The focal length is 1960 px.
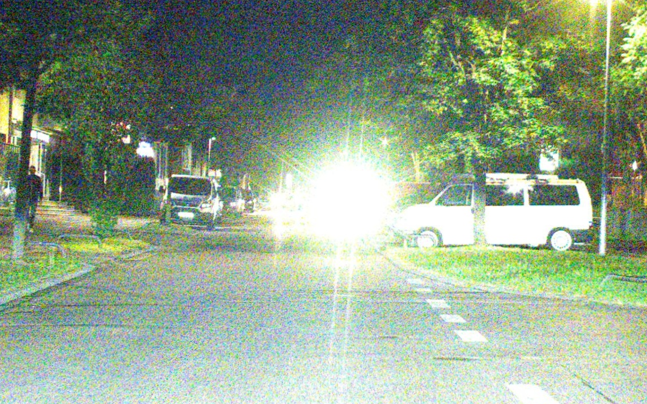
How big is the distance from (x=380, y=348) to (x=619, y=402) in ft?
16.0

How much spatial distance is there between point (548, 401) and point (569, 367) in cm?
279

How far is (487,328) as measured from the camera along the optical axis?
21.8 metres

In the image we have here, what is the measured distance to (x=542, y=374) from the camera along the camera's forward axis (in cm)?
1645

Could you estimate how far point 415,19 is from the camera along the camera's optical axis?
44.9 metres

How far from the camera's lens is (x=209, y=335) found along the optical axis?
20080mm

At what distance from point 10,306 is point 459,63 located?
82.8 ft

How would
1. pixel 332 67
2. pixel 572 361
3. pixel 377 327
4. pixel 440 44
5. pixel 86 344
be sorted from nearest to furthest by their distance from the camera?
pixel 572 361 < pixel 86 344 < pixel 377 327 < pixel 440 44 < pixel 332 67

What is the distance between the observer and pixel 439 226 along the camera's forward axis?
48764mm

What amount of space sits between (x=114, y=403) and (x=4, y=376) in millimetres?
2180

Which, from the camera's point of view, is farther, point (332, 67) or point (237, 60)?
point (237, 60)

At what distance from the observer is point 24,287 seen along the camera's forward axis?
26.8m

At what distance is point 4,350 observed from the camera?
1813cm

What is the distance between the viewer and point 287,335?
20.3 m

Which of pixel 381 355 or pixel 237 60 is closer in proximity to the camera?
pixel 381 355

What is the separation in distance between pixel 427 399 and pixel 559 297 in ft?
45.4

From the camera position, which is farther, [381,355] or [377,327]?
[377,327]

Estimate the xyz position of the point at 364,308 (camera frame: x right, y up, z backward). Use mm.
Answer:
(524, -1362, -25147)

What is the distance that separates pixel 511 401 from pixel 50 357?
16.0 feet

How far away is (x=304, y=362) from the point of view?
56.6 feet

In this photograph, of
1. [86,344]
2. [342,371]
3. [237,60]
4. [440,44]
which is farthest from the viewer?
[237,60]

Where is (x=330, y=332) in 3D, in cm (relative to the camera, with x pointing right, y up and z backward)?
(8, -138, -2088)

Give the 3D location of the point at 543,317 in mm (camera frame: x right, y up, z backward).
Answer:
(2649, -1382, -23565)
